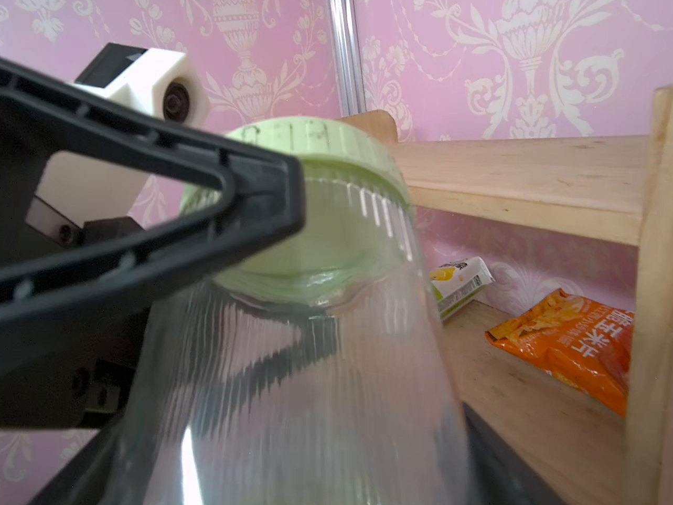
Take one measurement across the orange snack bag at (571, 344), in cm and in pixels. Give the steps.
Actual span ≈ 8.9 cm
Edges: (554, 376), (595, 301)
Span in pixels = √((595 - 554)² + (376 - 301)²) = 85 px
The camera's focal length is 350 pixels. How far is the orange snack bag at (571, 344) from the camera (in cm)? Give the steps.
Depth = focal length × actual span / span in pixels = 350 × 8.9 / 85 = 36.6 cm
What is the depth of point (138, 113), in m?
0.07
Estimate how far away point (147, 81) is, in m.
0.14
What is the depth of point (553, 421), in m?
0.31
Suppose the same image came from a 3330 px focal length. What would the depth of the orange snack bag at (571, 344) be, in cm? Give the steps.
Depth = focal length × actual span / span in pixels = 3330 × 8.9 / 85 = 348.7 cm
